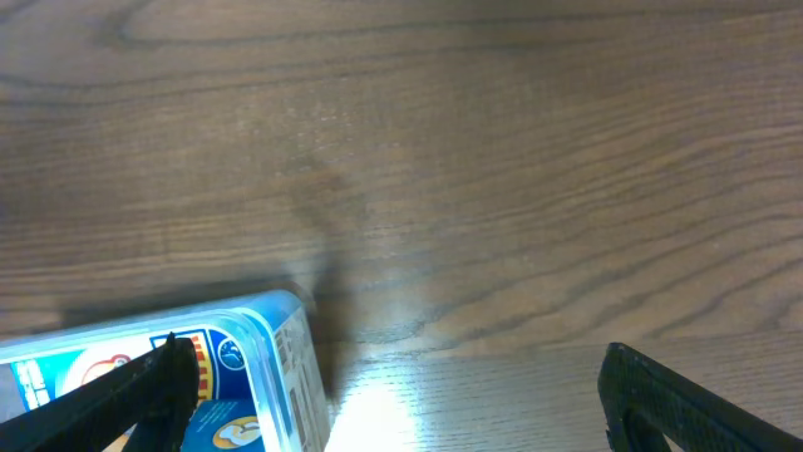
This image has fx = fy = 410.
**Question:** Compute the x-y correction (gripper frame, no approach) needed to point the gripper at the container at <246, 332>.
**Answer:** left by 0.070m / down by 0.051m

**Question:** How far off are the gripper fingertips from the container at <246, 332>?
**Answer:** ~0.115m

